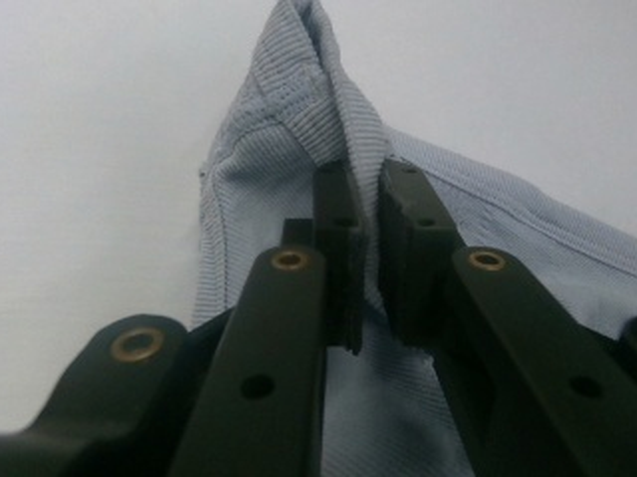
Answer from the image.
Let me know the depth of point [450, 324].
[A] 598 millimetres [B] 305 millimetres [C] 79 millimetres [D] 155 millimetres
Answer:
[C] 79 millimetres
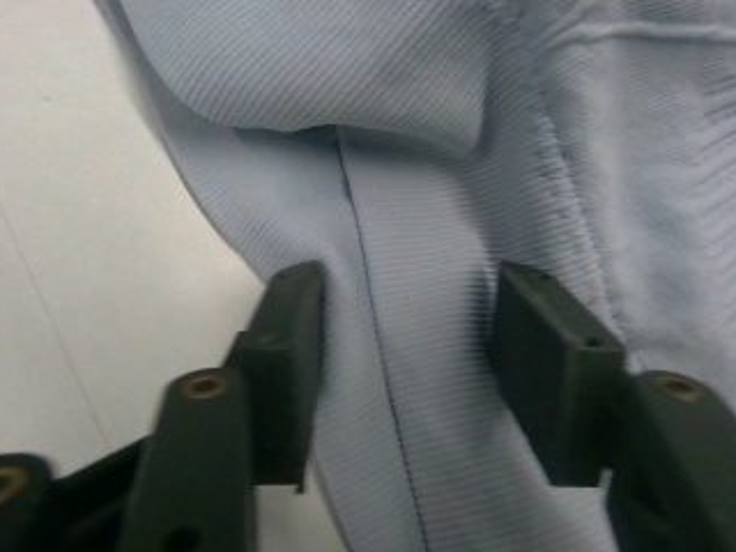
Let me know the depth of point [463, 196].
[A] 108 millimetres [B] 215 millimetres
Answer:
[A] 108 millimetres
